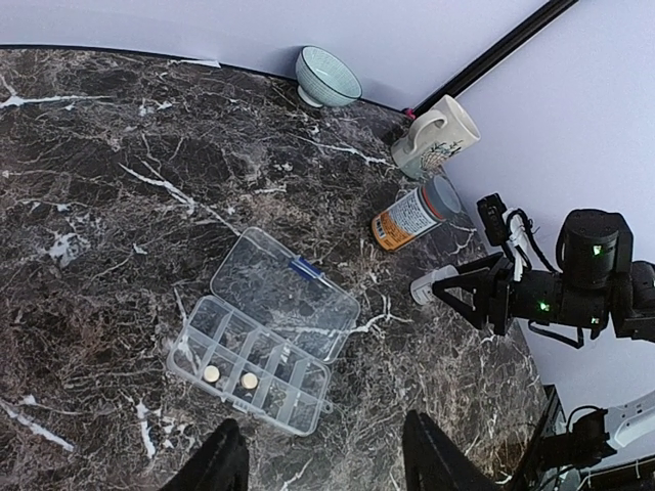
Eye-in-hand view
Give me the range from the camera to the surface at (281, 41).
Its depth is about 45.5 centimeters.
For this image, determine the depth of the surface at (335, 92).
Around 44.7 centimeters.
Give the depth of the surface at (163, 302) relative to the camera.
About 24.8 centimeters.
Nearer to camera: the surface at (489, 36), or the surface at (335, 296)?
The surface at (335, 296) is closer.
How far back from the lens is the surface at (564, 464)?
About 42.5 centimeters from the camera.
